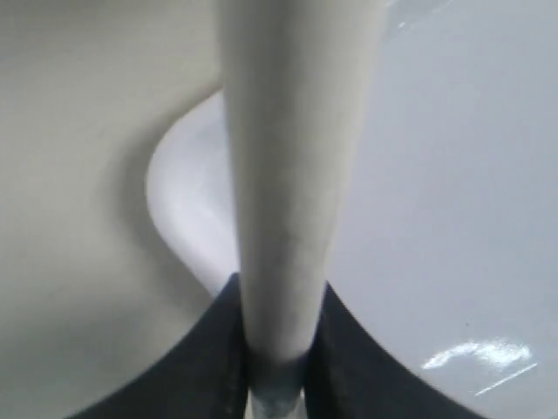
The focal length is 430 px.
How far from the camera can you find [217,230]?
151 mm

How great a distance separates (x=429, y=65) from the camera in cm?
14.2

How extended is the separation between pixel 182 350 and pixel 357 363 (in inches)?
1.22

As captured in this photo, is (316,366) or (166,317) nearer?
(316,366)

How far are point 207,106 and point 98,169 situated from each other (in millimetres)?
45

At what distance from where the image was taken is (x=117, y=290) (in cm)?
16.3

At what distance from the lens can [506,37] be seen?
0.461ft

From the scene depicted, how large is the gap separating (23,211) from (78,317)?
0.046 metres

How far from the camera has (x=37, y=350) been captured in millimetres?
169

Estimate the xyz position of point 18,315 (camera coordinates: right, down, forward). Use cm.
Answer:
(-9.7, 4.7, 16.3)

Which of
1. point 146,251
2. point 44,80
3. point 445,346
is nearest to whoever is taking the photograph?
point 44,80

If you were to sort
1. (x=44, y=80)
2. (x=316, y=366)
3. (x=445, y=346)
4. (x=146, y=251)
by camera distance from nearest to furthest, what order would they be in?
(x=316, y=366) < (x=44, y=80) < (x=146, y=251) < (x=445, y=346)

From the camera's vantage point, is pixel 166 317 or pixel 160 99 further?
pixel 166 317

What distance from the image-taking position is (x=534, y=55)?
5.65 inches

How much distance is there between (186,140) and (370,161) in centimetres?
6.4

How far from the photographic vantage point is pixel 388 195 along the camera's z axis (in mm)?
157

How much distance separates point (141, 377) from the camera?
6.9 cm

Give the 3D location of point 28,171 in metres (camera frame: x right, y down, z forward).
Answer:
(-0.083, -0.006, 0.144)

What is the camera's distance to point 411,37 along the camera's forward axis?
0.138 m

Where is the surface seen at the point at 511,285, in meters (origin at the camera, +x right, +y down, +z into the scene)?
(0.095, 0.038, 0.175)

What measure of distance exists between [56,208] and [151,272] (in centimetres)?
4.0

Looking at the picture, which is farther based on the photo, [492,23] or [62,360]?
[62,360]

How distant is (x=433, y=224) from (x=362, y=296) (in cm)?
3.9
